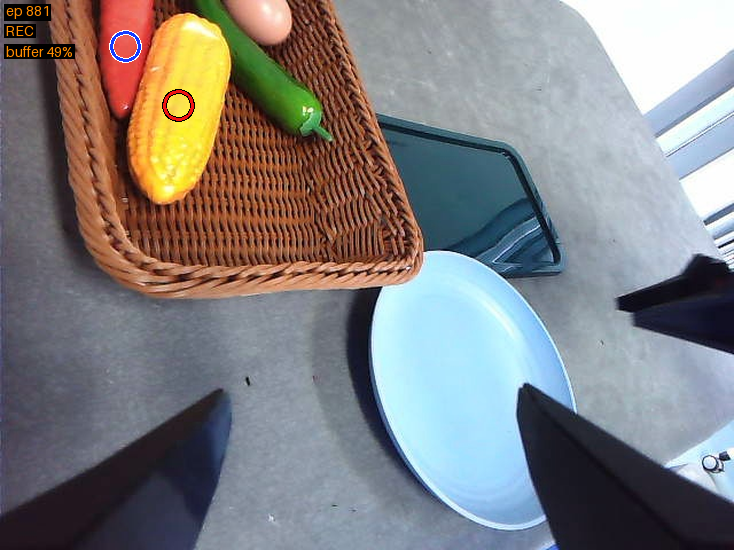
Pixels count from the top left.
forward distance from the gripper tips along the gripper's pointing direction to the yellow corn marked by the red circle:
19.4 cm
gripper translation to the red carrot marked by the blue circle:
Left: 14.6 cm, up: 8.9 cm, forward: 22.6 cm
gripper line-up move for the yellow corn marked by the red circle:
Left: 10.8 cm, up: 5.8 cm
